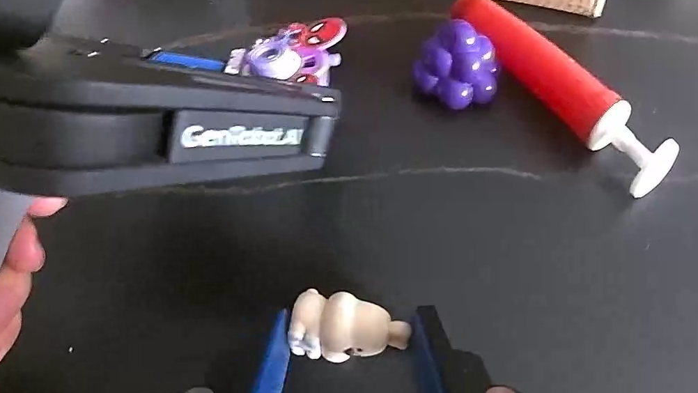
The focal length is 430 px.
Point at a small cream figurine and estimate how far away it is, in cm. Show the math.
Location: (335, 327)
Edges: (343, 362), (356, 297)
Size in pixels = √((356 - 343)² + (362 - 297)²) = 66 px
True size ≈ 1.9 cm
Distance = focal length × true size / size in pixels = 430 × 1.9 / 66 = 12.4 cm
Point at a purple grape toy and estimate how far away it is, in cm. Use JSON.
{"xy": [455, 67], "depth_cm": 16.6}
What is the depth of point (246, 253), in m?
0.154
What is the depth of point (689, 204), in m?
0.138
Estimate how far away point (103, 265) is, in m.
0.159
